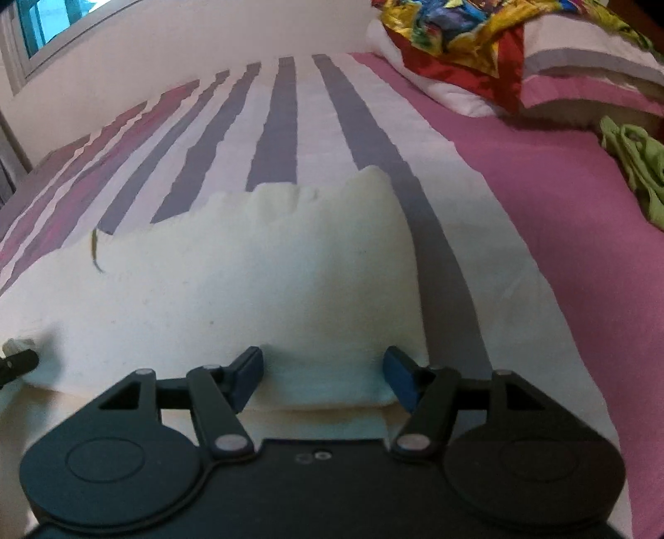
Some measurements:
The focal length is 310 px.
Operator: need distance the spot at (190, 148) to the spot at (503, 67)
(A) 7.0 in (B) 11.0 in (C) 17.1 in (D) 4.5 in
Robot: C
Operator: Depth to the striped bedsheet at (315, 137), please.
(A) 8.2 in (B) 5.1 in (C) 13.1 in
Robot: C
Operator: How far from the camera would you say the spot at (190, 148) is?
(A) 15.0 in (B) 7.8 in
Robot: A
